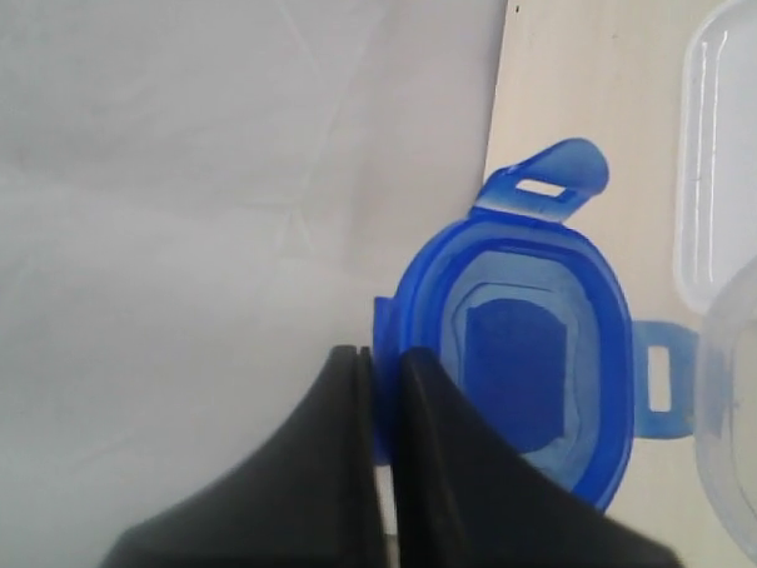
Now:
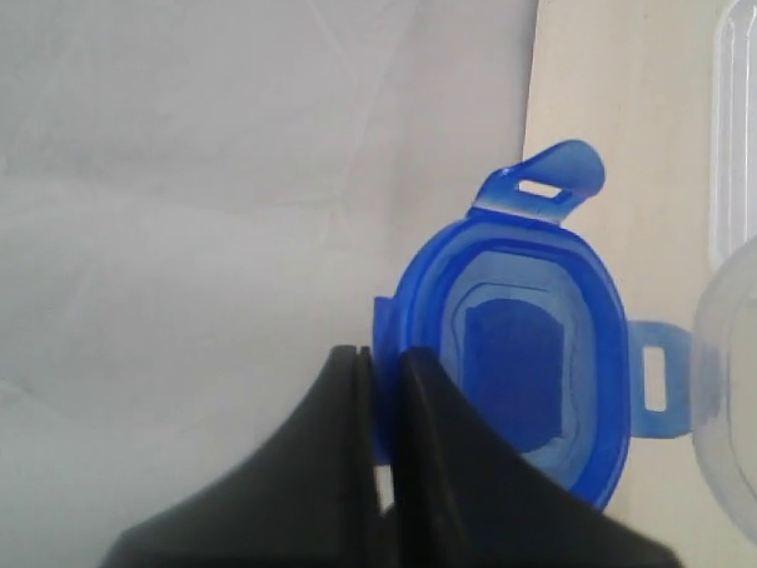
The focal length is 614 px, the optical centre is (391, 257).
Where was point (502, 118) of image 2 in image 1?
[467, 131]
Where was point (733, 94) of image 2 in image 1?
[702, 115]
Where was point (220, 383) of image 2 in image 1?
[168, 393]
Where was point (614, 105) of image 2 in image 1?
[581, 123]
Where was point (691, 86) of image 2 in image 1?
[659, 107]
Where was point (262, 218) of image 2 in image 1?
[219, 220]
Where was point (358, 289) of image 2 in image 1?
[317, 298]
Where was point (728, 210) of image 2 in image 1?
[695, 229]
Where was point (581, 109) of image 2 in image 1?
[547, 125]
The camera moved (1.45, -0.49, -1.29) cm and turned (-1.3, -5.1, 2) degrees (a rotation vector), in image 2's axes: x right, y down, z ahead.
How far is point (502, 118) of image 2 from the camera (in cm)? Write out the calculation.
Match in image 1: (467, 131)
Lens distortion: small
Without the rotation = (467, 131) rotated by (1.3, 5.1, -2) degrees = (519, 111)
Parallax in x = 519 - 502 = 17 px
Pixels from centre = 519 - 391 = 128 px
Depth = (focal length * move right - pixels from centre * move ahead) / parallax = (614 * 1.45 - 128 * (-1.29)) / 17 = (890.3 - (-165.12)) / 17 = 1055.42 / 17 = 62.1 cm
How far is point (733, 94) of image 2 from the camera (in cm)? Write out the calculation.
Match in image 1: (702, 115)
Lens distortion: small
Without the rotation = (702, 115) rotated by (1.3, 5.1, -2) degrees = (770, 80)
Parallax in x = 770 - 733 = 37 px
Pixels from centre = 770 - 391 = 379 px
Depth = (focal length * move right - pixels from centre * move ahead) / parallax = (614 * 1.45 - 379 * (-1.29)) / 37 = (890.3 - (-488.91)) / 37 = 1379.21 / 37 = 37.3 cm
